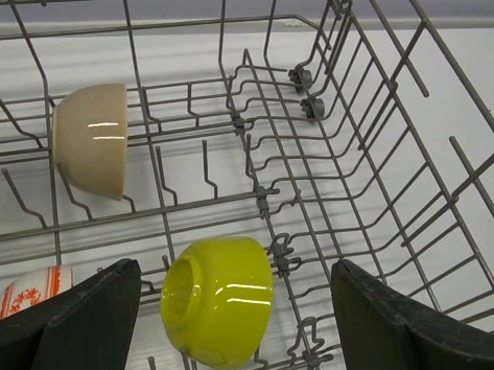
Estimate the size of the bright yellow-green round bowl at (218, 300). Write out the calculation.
Actual size ≈ 10.0 cm
Edges: (216, 237), (216, 369)
Size in pixels = 369 - 237 = 132 px
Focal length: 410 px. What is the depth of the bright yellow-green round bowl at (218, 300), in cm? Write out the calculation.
Distance = focal length * actual size / size in pixels = 410 * 10.0 / 132 = 31.1 cm
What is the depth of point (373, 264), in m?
0.47
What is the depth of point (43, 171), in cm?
44.7
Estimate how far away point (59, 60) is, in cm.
52.6
